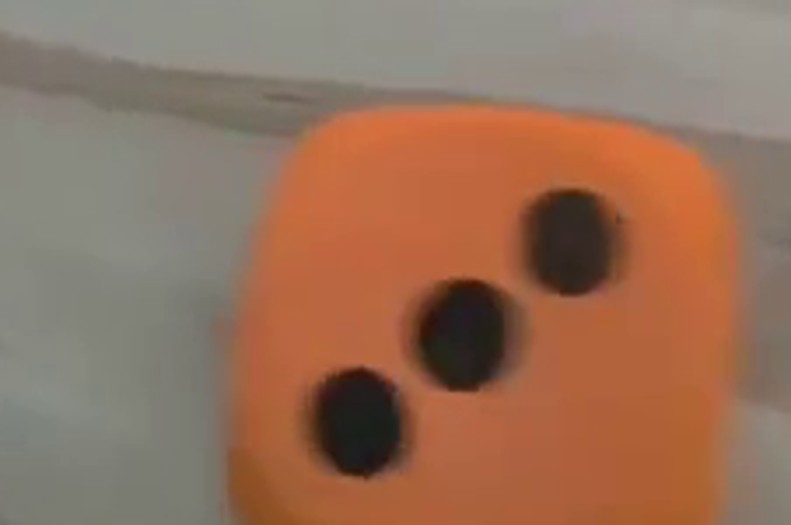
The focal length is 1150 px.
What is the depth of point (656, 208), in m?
0.180
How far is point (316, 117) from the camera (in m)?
0.276
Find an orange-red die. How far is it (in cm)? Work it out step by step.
Pixel: (484, 365)
Endpoints: (237, 331), (728, 380)
Apparent size = √((728 - 237)² + (380 - 331)²) = 493 px
Physical size ≈ 7.7 cm
Distance = focal length × physical size / apparent size = 1150 × 7.7 / 493 = 18.0 cm
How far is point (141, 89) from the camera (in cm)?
28.5
